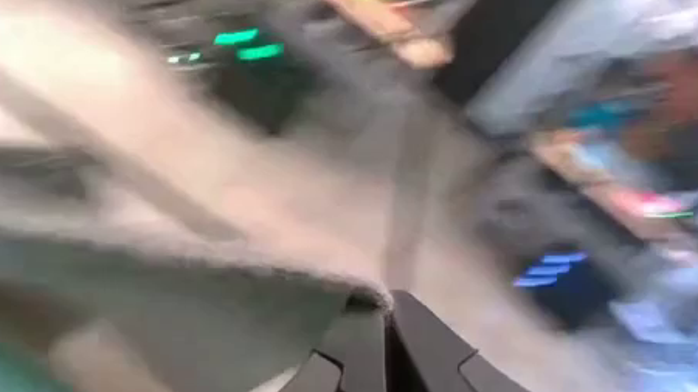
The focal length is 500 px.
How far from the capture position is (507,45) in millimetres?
3472

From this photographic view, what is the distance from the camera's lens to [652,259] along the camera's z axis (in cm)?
317.8

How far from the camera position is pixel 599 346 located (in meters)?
3.39

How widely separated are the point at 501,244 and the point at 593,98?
110.3cm

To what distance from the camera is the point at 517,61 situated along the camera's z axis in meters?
3.47

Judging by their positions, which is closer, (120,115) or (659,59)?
(120,115)

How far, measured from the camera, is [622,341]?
334.1 cm

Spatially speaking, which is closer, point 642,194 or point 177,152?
point 177,152

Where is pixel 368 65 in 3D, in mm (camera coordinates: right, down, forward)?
(103, -717, 2850)

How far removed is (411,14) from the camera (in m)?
3.00

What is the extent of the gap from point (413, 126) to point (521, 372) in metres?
1.99

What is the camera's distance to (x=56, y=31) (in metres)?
2.50

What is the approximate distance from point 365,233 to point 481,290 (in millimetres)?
871

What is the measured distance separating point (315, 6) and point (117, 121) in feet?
3.90

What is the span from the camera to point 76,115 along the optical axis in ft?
7.03

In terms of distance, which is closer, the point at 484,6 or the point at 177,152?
the point at 177,152

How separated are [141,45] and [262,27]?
2.483 feet

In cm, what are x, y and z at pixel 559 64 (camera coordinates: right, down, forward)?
(136.5, -85.4, 339.1)

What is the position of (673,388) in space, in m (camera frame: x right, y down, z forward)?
(2.132, 1.266, 3.301)

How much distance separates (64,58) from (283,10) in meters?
1.13

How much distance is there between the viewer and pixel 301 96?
2633 millimetres
